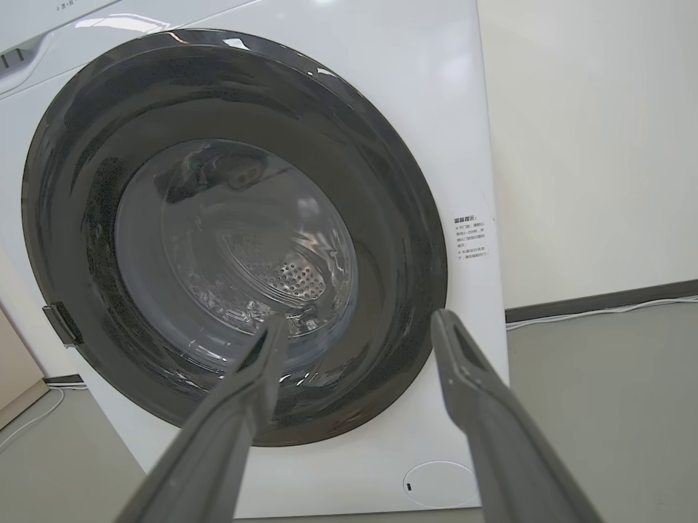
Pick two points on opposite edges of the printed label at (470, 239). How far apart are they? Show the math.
True size: about 4.6 cm
Endpoints: (467, 216), (473, 257)
Size in the image = sqrt((473 - 467)^2 + (257 - 216)^2) = 41 px
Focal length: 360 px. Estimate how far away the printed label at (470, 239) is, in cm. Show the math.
Depth = focal length * true size / size in the image = 360 * 4.6 / 41 = 40.4 cm
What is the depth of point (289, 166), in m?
0.39
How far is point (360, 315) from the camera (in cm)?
43.9
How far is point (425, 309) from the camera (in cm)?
40.2
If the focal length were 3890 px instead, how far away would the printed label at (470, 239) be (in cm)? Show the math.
Depth = focal length * true size / size in the image = 3890 * 4.6 / 41 = 436.4 cm
